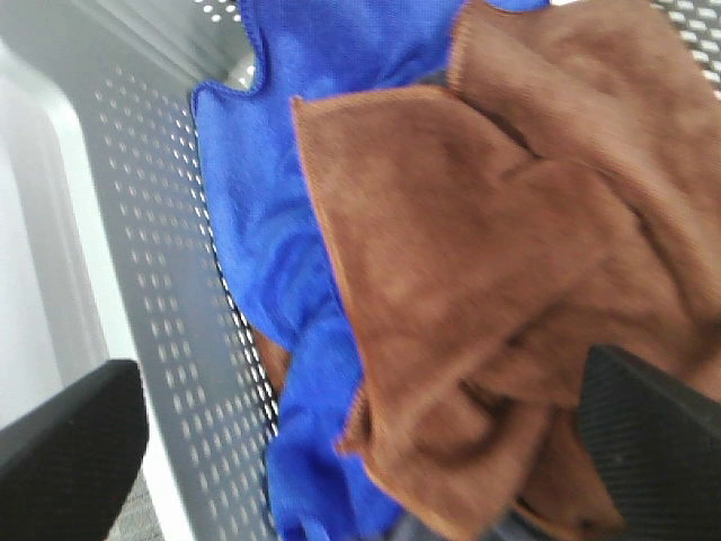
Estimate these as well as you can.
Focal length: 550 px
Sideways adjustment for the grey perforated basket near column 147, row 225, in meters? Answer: Left 0.092 m
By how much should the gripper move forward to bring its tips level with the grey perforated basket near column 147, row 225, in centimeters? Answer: 13.6 cm
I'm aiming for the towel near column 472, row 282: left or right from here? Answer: Right
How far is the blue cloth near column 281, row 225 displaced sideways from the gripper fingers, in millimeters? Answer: Left 39 mm
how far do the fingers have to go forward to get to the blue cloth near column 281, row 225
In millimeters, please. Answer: 181 mm
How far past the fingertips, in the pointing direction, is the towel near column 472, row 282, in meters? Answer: 0.131 m
